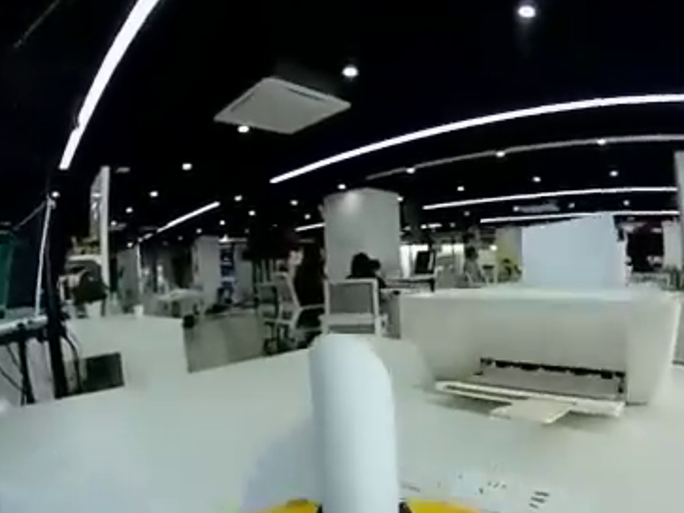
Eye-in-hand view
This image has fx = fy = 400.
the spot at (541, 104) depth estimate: 3.427 m
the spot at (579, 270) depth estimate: 0.697 m
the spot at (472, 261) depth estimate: 5.166 m
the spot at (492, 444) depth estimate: 0.362 m
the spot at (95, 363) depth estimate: 1.797 m
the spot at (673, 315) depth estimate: 0.347 m
